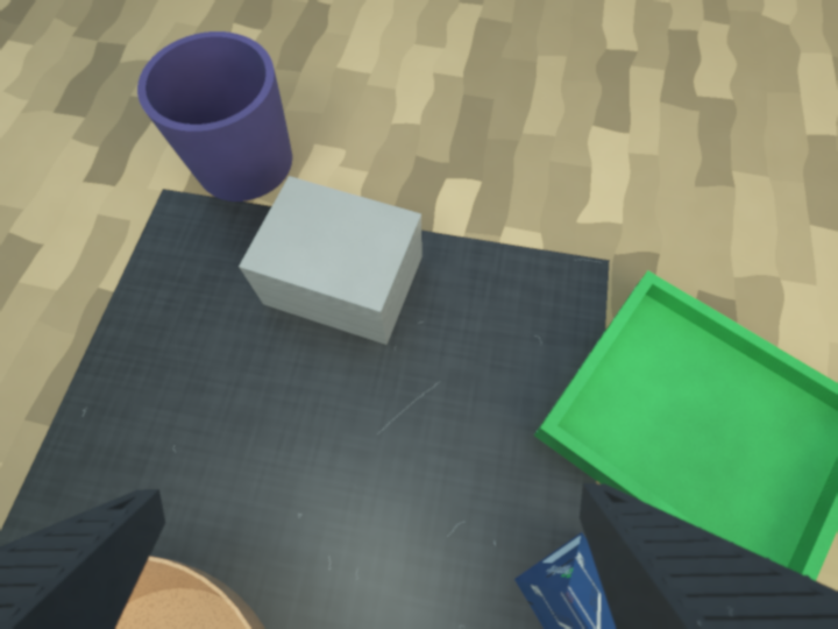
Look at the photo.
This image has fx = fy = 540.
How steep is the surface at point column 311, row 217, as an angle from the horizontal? 0 degrees
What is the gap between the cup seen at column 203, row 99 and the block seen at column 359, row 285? 27 millimeters
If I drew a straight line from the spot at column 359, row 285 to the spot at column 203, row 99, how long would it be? 159 millimeters
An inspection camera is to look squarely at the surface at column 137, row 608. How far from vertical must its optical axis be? 0 degrees
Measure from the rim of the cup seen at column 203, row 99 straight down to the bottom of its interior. 58 millimeters
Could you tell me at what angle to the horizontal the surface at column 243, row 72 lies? 86 degrees
